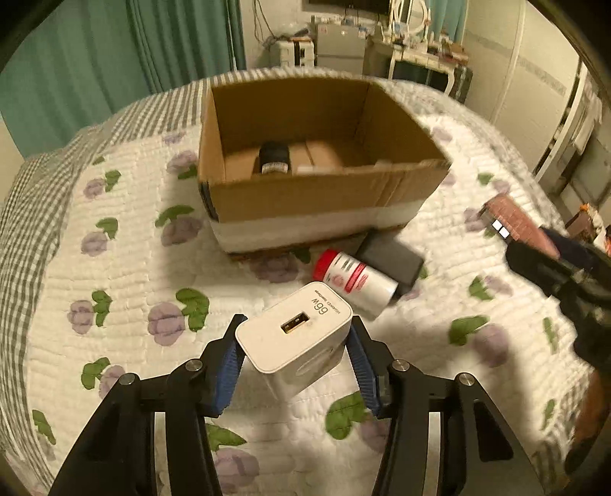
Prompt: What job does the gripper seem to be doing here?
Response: It seems to be picking up small items and putting them into the open box.

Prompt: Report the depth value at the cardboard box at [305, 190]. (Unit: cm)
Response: 16

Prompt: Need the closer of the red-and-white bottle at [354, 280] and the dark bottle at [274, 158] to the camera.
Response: red-and-white bottle

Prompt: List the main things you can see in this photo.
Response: Charger, gripper jaws, cardboard box, bottles, dark block, reddish object, floral quilt, curtains, desk

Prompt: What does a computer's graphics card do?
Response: It produces the images that are shown on the screen.

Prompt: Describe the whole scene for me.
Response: A black gripper holds a white USB charger above a quilt with purple flowers and green leaves. An open cardboard box sits on the quilt with a dark bottle inside, and a red-and-white bottle and a dark block lie in front of it. Another dark gripper with a reddish object is at the right, and teal curtains and a white desk are in the background.

